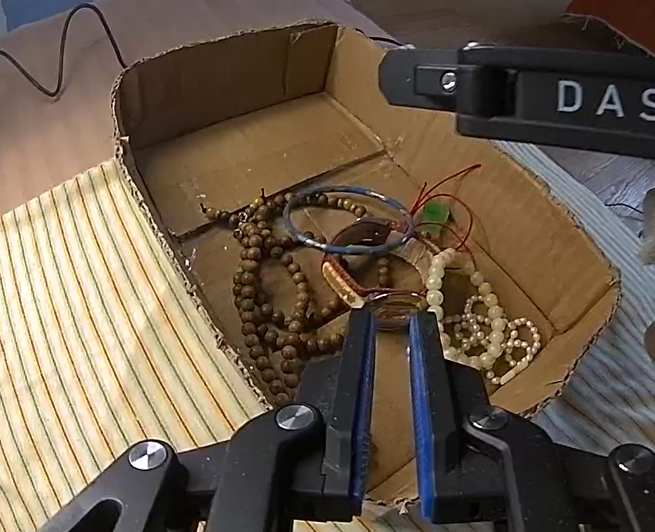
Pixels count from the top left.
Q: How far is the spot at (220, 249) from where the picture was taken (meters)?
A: 0.25
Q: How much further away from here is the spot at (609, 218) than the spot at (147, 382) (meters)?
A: 0.12
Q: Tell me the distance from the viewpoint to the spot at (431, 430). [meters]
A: 0.08
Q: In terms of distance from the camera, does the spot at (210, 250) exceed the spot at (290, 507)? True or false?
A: true
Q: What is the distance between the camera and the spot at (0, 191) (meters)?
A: 0.26
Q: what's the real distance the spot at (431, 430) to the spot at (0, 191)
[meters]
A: 0.31
